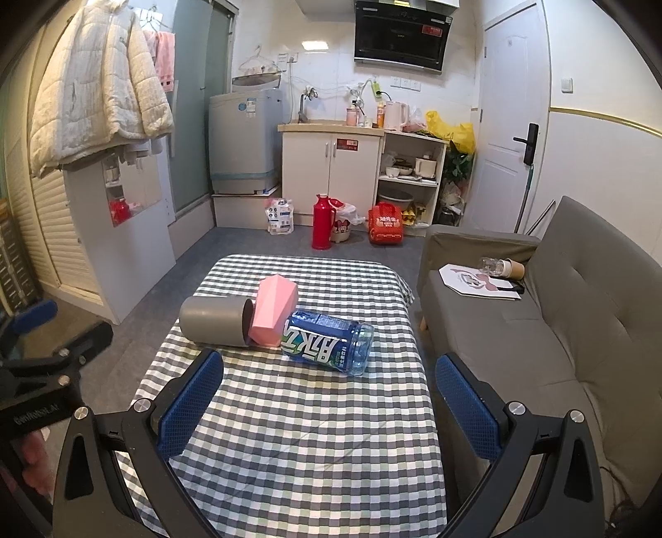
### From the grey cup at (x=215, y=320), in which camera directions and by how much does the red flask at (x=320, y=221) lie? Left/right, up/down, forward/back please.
0.091 meters right, then 0.417 meters up, then 1.269 meters forward

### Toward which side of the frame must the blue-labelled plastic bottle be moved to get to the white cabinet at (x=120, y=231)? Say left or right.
Left

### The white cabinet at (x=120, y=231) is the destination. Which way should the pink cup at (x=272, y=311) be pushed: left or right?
Left

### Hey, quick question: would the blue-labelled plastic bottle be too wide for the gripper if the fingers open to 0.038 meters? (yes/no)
Yes

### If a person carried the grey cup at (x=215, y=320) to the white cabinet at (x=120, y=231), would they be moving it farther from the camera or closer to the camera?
Farther

